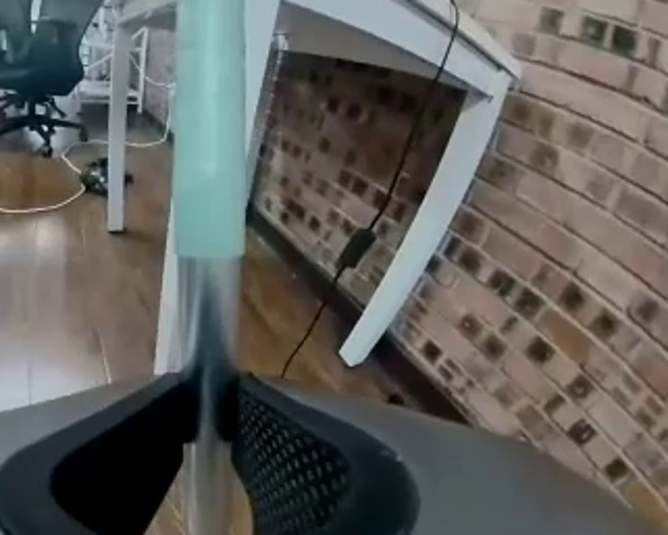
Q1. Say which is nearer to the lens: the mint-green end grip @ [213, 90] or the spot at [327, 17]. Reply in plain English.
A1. Between the mint-green end grip @ [213, 90] and the spot at [327, 17], the one that comes first in depth is the mint-green end grip @ [213, 90].

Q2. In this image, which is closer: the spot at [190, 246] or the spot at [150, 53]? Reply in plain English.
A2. Of the spot at [190, 246] and the spot at [150, 53], the one in front from the camera's view is the spot at [190, 246].

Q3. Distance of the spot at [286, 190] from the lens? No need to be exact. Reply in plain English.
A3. The depth of the spot at [286, 190] is 108cm.

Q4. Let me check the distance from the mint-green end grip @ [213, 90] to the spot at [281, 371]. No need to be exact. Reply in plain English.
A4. The segment joining the mint-green end grip @ [213, 90] and the spot at [281, 371] has a length of 75cm.

